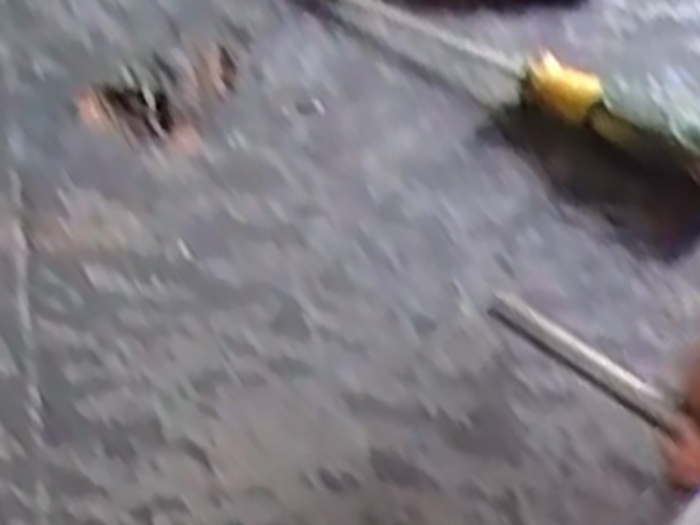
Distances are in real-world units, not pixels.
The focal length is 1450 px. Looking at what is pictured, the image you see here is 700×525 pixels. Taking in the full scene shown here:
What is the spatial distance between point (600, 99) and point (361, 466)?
0.172 m

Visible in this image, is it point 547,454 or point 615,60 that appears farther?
point 615,60

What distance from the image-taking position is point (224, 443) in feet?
1.685

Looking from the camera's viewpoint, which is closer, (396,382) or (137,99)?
(396,382)

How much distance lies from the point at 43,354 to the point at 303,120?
0.137 m

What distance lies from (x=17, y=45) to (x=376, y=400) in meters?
0.218

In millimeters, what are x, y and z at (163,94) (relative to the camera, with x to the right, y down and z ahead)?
(-75, -68, 588)

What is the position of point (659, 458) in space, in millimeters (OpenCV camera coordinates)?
(107, 68, 503)

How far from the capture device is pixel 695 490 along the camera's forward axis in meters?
0.448

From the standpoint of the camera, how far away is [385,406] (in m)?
0.519

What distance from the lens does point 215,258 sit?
552 millimetres

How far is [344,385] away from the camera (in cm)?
52.1

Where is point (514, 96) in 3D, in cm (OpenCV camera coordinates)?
(6.8, -6.8, 59.3)

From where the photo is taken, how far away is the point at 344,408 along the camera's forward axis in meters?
0.518

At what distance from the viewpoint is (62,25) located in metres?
0.609

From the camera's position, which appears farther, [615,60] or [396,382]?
[615,60]

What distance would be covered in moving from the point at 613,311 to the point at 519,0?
0.143m

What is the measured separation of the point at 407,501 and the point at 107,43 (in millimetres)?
237

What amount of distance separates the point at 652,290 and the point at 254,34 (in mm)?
199

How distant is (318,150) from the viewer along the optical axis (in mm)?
570

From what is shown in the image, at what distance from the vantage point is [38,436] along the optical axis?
0.521 metres
